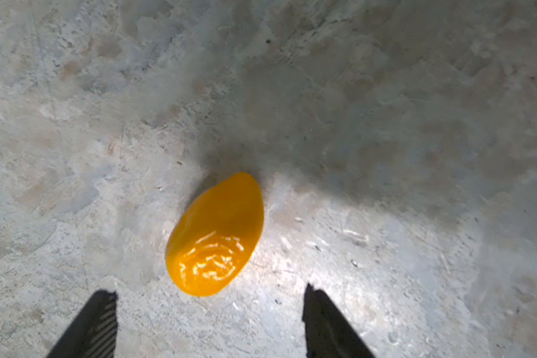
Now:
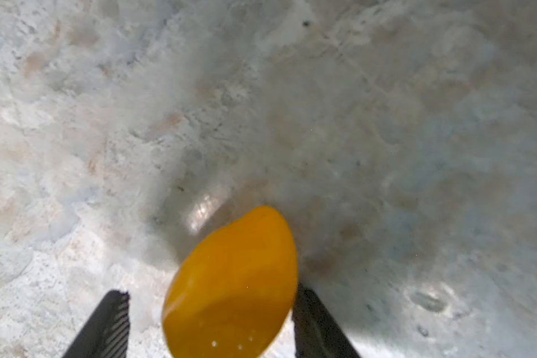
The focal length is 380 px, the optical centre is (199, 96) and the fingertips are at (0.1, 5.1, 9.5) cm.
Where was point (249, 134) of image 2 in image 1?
[230, 119]
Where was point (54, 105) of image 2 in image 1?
[83, 102]
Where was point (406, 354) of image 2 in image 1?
[344, 282]
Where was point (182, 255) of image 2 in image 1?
[178, 216]
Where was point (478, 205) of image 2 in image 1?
[384, 164]
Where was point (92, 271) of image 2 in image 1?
[106, 235]
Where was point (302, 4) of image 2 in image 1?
[266, 28]
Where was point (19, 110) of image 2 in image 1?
[54, 106]
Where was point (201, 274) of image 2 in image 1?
[192, 227]
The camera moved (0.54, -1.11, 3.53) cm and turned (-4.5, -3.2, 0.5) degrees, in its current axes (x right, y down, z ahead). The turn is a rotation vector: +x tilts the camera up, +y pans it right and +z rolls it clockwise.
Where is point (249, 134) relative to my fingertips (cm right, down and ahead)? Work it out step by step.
Same point in image 1: (230, 119)
Lens distortion: small
Without the rotation = (230, 119) rotated by (4.5, 3.2, -0.5) degrees = (251, 89)
Parallax in y = 89 - 134 = -45 px
Pixels from centre = 89 - 96 = -7 px
Depth = (focal length * move down - pixels from centre * move ahead) / parallax = (380 * (-1.11) - (-7) * 3.53) / (-45) = (-421.8 - (-24.71)) / (-45) = -397.09 / (-45) = 8.8 cm
Right of the camera = (x - centre x) * depth / focal length = (249 - 199) * 8.8 / 380 = 1.2 cm
Down from the camera = (y - centre y) * depth / focal length = (134 - 96) * 8.8 / 380 = 0.9 cm
Offset = (right, down, depth) - fingertips = (1.2, 0.9, 8.8) - (0.1, 5.1, 9.5) = (1.1, -4.2, -0.7) cm
Between the fingers? no
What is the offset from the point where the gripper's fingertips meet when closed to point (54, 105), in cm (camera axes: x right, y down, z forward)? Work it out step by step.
Same point in image 1: (83, 102)
Lens distortion: small
Without the rotation = (83, 102) rotated by (4.5, 3.2, -0.5) degrees = (106, 73)
Parallax in x = 106 - 54 = 52 px
Pixels from centre = 106 - 199 = -93 px
Depth = (focal length * move right - pixels from centre * move ahead) / parallax = (380 * 0.54 - (-93) * 3.53) / 52 = (205.2 - (-328.29)) / 52 = 533.49 / 52 = 10.3 cm
Right of the camera = (x - centre x) * depth / focal length = (54 - 199) * 10.3 / 380 = -3.9 cm
Down from the camera = (y - centre y) * depth / focal length = (105 - 96) * 10.3 / 380 = 0.2 cm
Offset = (right, down, depth) - fingertips = (-3.9, 0.2, 10.3) - (0.1, 5.1, 9.5) = (-4.0, -4.9, 0.8) cm
Between the fingers? no
